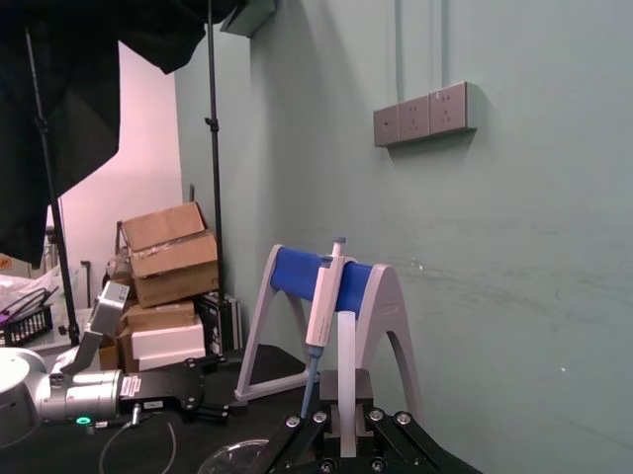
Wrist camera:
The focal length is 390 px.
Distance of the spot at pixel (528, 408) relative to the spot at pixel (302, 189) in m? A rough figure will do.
0.88 m

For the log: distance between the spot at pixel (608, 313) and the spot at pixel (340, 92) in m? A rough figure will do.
0.82 m

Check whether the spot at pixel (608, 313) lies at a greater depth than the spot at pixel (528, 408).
no

